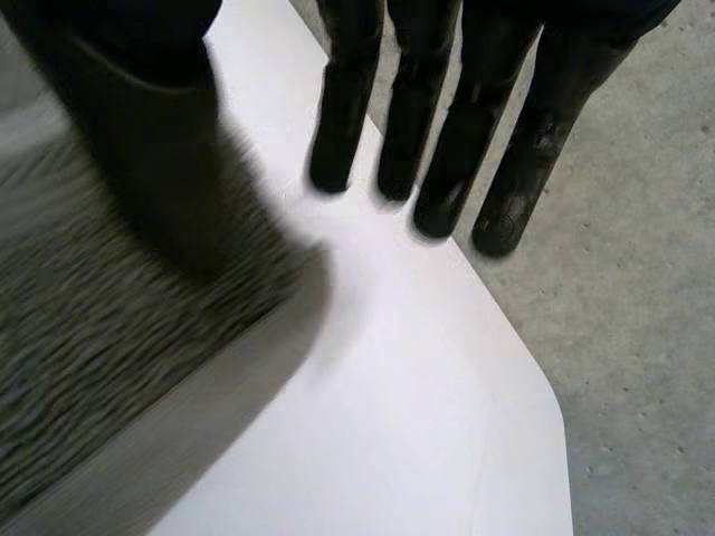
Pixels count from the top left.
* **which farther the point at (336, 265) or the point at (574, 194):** The point at (574, 194).
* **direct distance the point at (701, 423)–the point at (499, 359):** 10.0 in.
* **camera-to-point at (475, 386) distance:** 13.0 in.
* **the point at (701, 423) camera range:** 18.4 in.
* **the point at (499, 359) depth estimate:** 16.3 in.
